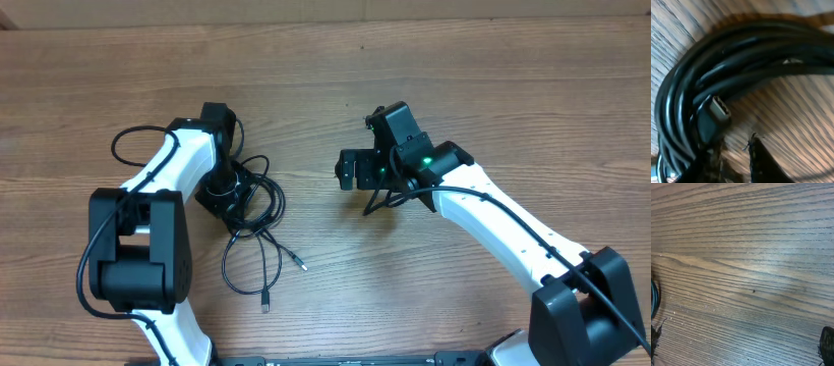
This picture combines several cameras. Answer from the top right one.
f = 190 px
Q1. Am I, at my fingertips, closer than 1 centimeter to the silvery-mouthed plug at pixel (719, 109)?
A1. Nope

